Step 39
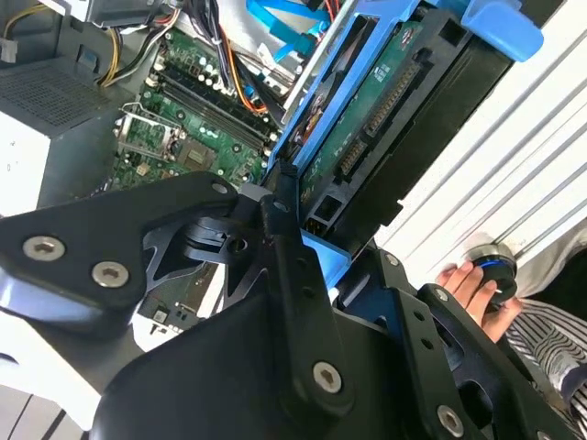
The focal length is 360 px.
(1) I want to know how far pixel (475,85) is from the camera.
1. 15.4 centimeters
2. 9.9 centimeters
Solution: 2.
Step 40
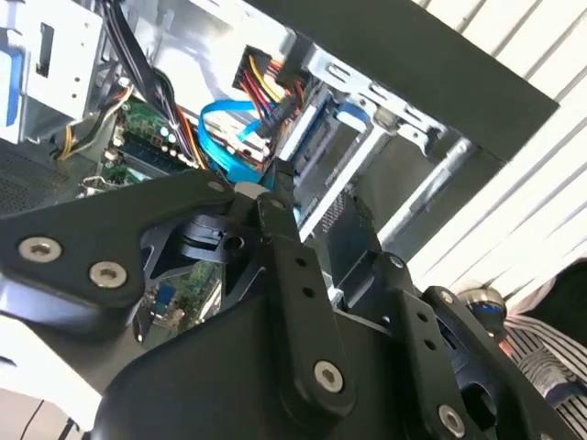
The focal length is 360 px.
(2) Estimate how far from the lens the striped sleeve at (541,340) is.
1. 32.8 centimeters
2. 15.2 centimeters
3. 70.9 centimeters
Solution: 3.
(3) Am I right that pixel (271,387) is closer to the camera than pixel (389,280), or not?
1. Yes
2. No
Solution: 1.
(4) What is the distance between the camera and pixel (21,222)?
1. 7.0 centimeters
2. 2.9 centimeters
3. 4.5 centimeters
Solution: 1.
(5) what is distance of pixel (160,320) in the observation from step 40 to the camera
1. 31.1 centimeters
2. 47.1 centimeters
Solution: 2.
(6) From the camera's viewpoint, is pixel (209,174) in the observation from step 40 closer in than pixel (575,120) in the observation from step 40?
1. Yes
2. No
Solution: 1.
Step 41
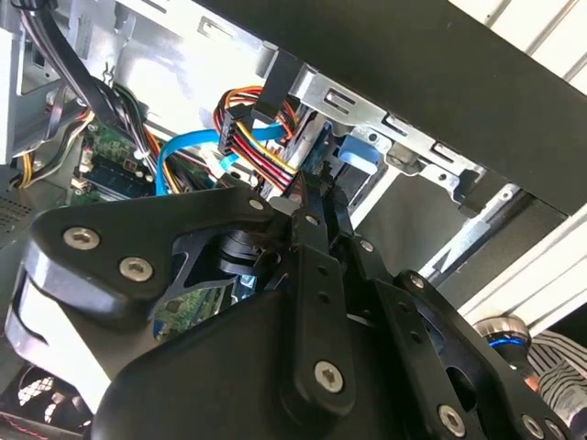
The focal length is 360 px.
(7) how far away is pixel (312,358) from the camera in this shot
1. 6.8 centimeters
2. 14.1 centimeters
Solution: 1.
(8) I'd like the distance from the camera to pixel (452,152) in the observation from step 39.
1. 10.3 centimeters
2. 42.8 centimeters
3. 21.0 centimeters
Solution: 2.
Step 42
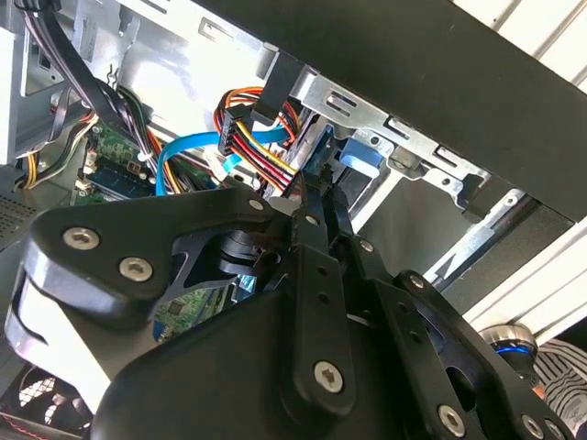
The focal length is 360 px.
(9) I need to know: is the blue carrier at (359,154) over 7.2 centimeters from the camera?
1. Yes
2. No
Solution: 1.
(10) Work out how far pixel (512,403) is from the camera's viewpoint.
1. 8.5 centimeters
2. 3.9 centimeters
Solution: 1.
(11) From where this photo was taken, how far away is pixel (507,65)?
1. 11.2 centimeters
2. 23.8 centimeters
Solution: 1.
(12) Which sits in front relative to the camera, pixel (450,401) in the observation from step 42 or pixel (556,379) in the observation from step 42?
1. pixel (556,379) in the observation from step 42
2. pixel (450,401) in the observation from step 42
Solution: 2.
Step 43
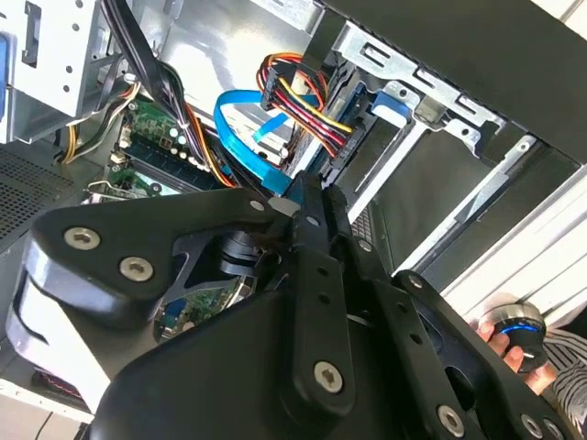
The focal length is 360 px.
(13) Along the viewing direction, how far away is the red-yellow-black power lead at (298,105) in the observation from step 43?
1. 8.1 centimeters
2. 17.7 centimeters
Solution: 2.
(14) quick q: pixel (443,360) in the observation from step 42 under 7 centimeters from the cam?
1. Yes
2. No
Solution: 2.
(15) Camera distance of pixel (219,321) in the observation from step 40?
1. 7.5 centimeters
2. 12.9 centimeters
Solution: 1.
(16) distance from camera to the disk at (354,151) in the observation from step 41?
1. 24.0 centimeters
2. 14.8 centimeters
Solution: 2.
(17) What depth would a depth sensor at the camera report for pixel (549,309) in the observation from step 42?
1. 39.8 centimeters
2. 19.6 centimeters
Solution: 1.
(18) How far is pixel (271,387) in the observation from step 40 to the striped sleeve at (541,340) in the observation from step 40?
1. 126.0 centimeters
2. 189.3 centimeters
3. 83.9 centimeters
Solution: 3.
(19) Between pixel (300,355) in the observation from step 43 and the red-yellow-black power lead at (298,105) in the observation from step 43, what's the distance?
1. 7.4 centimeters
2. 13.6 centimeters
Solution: 2.
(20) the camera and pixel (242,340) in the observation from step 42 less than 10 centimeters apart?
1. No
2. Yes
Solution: 2.
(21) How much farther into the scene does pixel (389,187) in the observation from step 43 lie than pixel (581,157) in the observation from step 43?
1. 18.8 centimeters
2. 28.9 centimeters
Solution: 1.
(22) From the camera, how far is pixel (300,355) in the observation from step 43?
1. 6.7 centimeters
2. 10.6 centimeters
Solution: 1.
